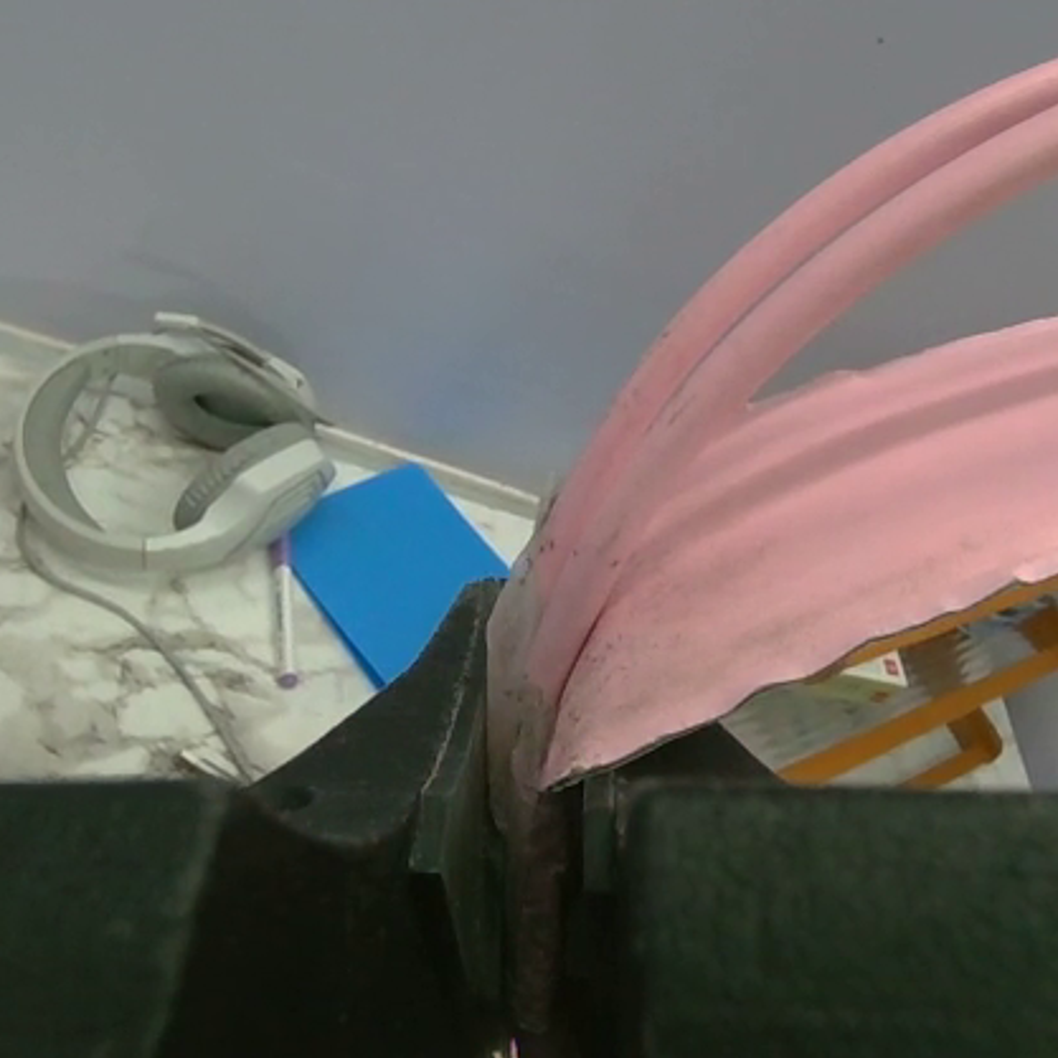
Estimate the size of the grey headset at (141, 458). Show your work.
Real size ≈ 20.5 cm
Endpoints: (25, 506), (310, 390)
Apparent size = √((310 − 25)² + (506 − 390)²) = 308 px
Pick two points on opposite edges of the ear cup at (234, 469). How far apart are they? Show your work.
Real size ≈ 10.2 cm
Endpoints: (174, 513), (298, 424)
Apparent size = √((298 − 174)² + (513 − 424)²) = 153 px
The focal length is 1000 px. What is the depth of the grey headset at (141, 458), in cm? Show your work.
Depth = focal length × real size / apparent size = 1000 × 20.5 / 308 = 66.6 cm
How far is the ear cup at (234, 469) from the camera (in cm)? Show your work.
Depth = focal length × real size / apparent size = 1000 × 10.2 / 153 = 66.7 cm
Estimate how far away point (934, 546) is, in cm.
9.0
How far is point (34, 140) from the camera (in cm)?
64.2
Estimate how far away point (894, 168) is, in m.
0.093
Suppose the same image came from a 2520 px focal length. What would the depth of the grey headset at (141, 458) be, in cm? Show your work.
Depth = focal length × real size / apparent size = 2520 × 20.5 / 308 = 167.7 cm
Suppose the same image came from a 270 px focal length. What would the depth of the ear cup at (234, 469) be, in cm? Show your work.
Depth = focal length × real size / apparent size = 270 × 10.2 / 153 = 18.0 cm
